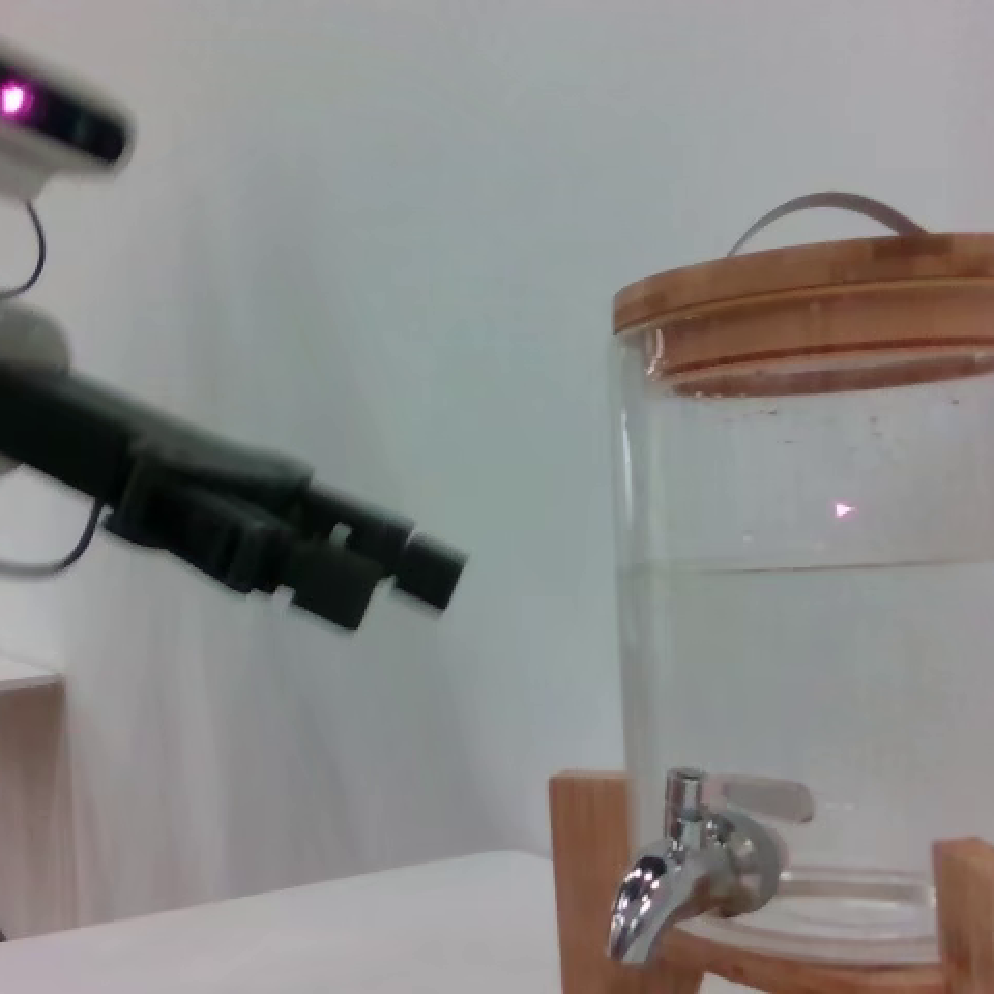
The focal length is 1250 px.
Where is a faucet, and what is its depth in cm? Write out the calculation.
Location: (717, 860)
Endpoints: (648, 846), (770, 898)
Apparent size = sqrt((770 - 648)**2 + (898 - 846)**2) = 133 px
Actual size ~ 4.4 cm
Depth = focal length * actual size / apparent size = 1250 * 4.4 / 133 = 41.4 cm
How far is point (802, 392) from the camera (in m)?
0.40
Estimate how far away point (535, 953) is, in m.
0.72
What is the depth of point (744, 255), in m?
0.39
